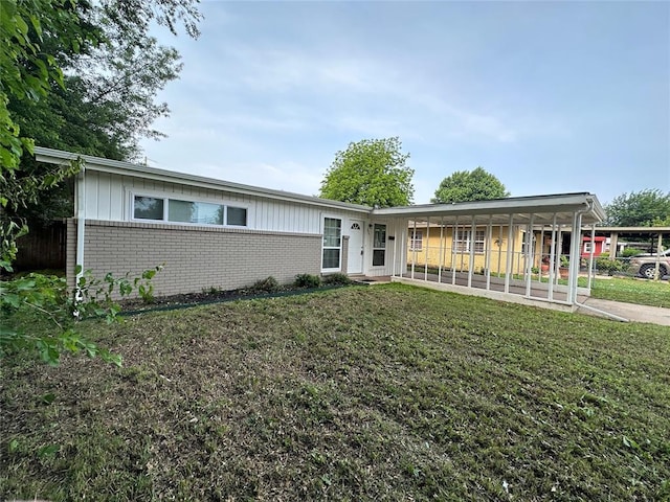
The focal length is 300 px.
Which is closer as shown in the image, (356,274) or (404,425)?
(404,425)

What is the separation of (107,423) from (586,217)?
37.3 ft

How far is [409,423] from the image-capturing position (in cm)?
250

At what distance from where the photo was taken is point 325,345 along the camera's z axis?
13.1 ft

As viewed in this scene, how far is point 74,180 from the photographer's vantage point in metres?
5.25

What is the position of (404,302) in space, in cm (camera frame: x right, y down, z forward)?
(154, 115, 666)

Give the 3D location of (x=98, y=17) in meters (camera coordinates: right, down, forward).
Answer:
(-4.16, -4.12, 5.30)

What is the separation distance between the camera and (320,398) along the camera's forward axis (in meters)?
2.78

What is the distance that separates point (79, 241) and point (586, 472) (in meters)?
7.00

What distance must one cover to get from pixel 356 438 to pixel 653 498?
1861 millimetres

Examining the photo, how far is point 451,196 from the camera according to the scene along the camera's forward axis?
30.3 meters

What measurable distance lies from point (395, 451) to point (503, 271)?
16309mm

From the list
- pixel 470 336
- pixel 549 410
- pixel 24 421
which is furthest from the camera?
pixel 470 336

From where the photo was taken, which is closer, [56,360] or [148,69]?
[56,360]

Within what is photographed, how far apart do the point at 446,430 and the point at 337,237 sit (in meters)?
8.00

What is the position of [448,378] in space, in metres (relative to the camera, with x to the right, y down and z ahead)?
(1.23, 1.38, 3.26)

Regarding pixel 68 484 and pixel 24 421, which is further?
pixel 24 421

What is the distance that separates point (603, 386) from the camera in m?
3.21

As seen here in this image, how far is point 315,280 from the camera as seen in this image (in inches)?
330

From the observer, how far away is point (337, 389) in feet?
9.71

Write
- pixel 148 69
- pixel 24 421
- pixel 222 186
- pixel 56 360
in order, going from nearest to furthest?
pixel 56 360, pixel 24 421, pixel 222 186, pixel 148 69

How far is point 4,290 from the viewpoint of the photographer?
1.14 m

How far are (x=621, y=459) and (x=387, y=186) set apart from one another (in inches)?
768
